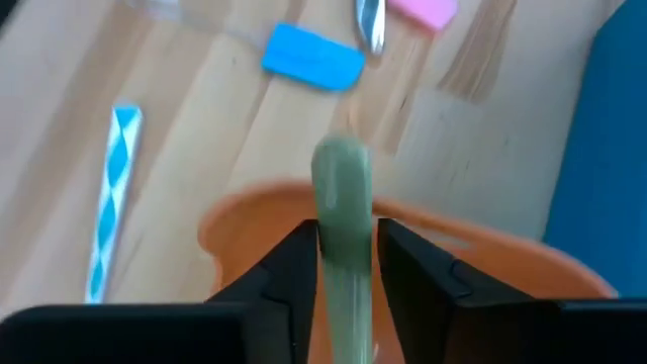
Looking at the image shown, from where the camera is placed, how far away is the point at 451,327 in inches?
2.42

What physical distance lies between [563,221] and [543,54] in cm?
11.0

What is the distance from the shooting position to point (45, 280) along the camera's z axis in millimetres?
181

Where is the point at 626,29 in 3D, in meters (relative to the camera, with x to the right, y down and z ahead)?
(0.161, -0.078, 0.172)

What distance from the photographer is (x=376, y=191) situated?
188 mm

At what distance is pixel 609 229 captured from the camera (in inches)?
5.21

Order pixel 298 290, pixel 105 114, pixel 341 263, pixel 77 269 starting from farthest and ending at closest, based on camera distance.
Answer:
1. pixel 105 114
2. pixel 77 269
3. pixel 341 263
4. pixel 298 290

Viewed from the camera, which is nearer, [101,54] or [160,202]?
[160,202]

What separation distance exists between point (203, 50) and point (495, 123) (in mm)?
189

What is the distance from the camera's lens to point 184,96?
20.6 cm

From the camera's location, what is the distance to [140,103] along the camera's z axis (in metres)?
0.205

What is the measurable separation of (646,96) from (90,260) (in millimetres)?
284

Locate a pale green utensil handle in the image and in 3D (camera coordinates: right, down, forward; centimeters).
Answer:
[342,217], at (0.6, 1.2, 9.8)

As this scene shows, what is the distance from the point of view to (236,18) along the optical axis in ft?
0.716

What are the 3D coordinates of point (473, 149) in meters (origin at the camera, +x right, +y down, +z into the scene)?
(0.089, -0.017, 0.193)

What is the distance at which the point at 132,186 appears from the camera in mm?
193

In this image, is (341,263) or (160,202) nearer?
(341,263)

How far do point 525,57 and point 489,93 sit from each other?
0.036m
